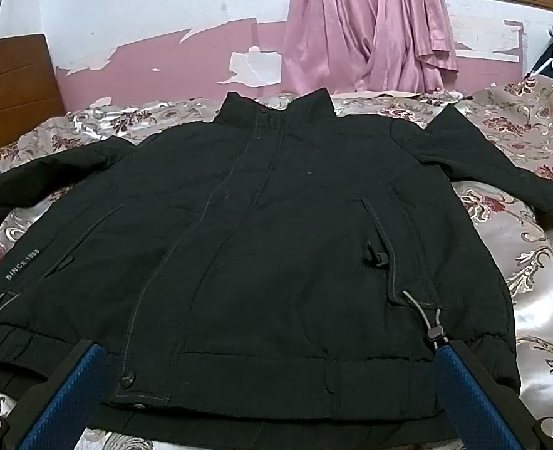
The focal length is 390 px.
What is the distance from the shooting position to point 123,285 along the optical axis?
0.31 meters

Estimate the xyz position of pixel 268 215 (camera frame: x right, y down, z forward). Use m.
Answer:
(-0.007, -0.009, 0.386)

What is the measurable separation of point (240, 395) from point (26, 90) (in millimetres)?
1667

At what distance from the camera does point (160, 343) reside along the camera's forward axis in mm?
249

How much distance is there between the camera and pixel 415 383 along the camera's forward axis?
0.669 feet

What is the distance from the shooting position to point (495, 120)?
1093 mm

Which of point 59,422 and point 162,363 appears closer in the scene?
point 59,422

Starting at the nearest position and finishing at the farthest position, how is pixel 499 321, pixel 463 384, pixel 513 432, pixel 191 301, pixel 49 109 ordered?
1. pixel 513 432
2. pixel 463 384
3. pixel 499 321
4. pixel 191 301
5. pixel 49 109

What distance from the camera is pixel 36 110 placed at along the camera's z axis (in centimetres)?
139.1

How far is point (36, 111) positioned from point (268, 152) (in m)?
1.37

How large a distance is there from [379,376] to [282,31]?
148.7cm

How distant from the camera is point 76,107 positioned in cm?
168.5

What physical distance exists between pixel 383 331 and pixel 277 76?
56.42 inches

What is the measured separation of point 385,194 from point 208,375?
286 mm

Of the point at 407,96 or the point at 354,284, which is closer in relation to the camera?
the point at 354,284

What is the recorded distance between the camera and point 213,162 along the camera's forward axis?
21.77 inches

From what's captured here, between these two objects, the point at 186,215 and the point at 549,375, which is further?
the point at 186,215

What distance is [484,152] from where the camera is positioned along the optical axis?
0.56m

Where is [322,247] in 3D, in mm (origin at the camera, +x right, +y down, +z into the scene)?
(39, 19, 325)

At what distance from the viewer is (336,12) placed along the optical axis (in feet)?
4.25

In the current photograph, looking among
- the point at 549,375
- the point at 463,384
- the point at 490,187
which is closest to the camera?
the point at 463,384

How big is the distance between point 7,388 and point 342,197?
0.37 meters

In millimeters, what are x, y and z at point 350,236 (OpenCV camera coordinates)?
(66, 10, 341)
